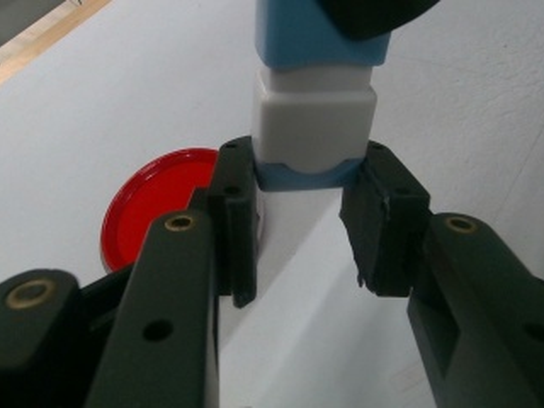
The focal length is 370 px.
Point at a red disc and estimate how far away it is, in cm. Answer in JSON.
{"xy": [152, 199], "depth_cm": 18.3}
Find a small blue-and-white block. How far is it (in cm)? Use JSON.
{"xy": [315, 109], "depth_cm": 9.0}
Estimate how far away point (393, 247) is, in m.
0.087
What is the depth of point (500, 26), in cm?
21.0
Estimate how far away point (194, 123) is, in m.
0.229
